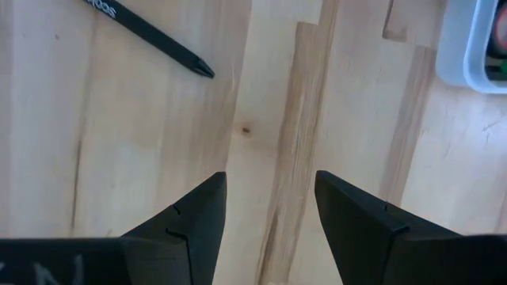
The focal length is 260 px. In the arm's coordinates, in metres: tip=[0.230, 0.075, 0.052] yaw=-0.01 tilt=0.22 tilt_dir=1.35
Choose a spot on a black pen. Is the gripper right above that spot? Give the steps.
Black pen: at (150, 36)
Going straight down, the gripper lands at: (263, 156)
Gap right in the image: about -0.069 m
Gap up in the image: about 0.074 m
Image right, in the arm's axes = (cos(yaw), sin(yaw)) = (cos(-0.01), sin(-0.01)) = (1.000, -0.010)
Image up, in the arm's axes = (-sin(yaw), cos(yaw)) = (0.010, 1.000)
Move = gap right * image right + gap up * image up = -0.069 * (1.000, -0.010) + 0.074 * (0.010, 1.000) = (-0.068, 0.075) m
Target = tip + move = (0.230, 0.075) + (-0.068, 0.075) = (0.162, 0.150) m
Distance to move = sqrt((-0.068)^2 + 0.075^2) = 0.101 m
Lined up (within 0.02 m)? 0.101 >= 0.02, so no
